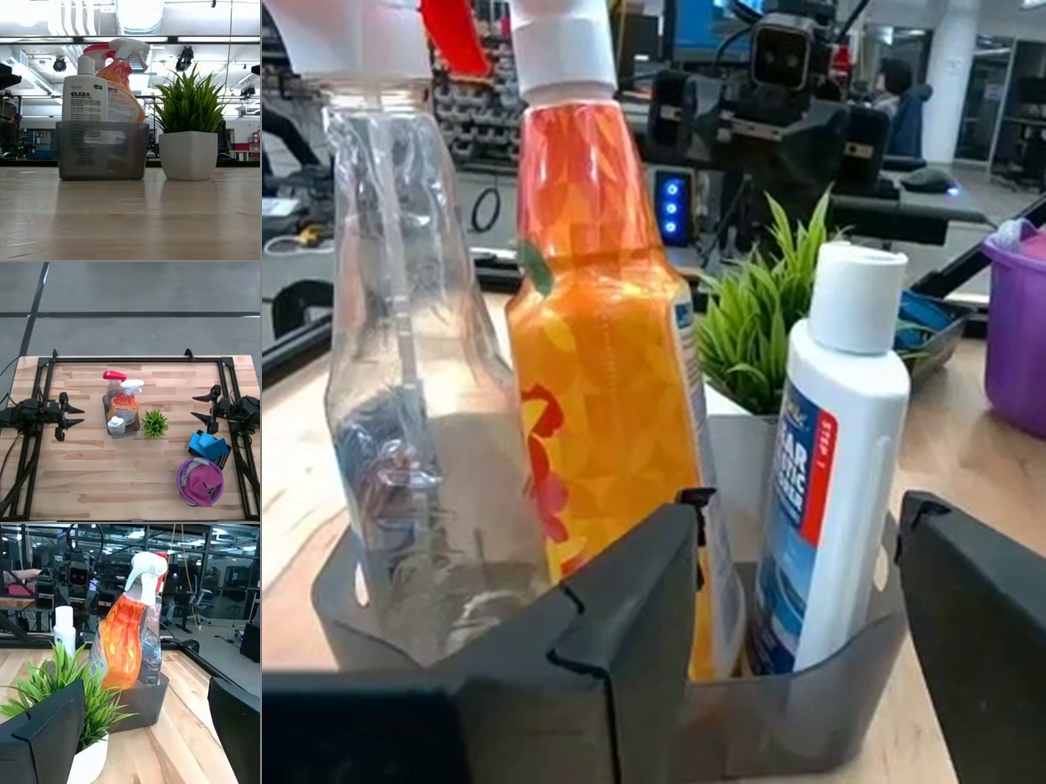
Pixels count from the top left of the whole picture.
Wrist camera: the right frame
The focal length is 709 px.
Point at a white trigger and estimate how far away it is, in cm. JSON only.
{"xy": [563, 49], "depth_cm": 22.5}
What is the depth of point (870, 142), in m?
0.53
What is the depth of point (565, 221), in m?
0.21
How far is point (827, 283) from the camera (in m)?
0.21
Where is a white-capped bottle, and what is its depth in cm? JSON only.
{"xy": [833, 456], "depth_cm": 20.9}
